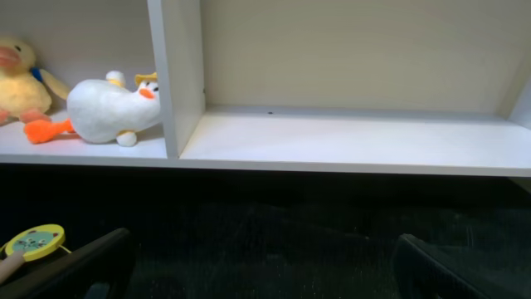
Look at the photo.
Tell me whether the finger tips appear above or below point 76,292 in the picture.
The finger tips appear above point 76,292 in the picture.
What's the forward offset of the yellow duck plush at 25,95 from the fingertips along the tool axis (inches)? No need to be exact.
Around 11in forward.
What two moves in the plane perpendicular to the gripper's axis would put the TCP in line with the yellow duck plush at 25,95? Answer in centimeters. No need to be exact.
Move the gripper 34cm left and 4cm down.
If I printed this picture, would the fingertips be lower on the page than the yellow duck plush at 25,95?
Yes.
